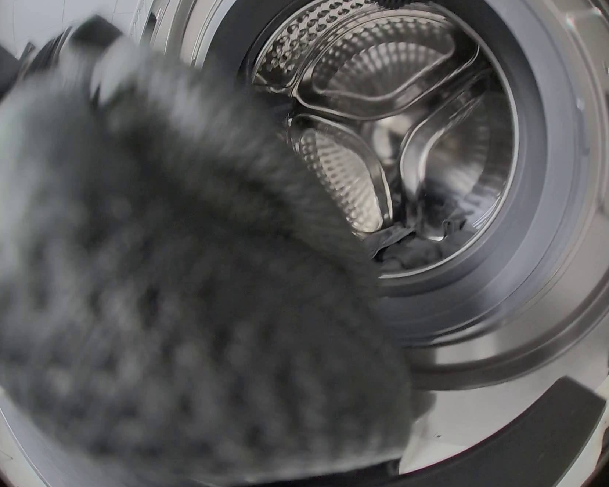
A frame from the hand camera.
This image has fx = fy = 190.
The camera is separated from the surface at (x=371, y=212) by 42.9 centimeters.
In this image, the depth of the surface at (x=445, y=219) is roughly 34.1 centimeters.
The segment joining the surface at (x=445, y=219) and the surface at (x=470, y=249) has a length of 25.7 centimeters.
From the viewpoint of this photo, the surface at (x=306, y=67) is 32.9 centimeters away.
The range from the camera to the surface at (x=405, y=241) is 26.5 centimeters.
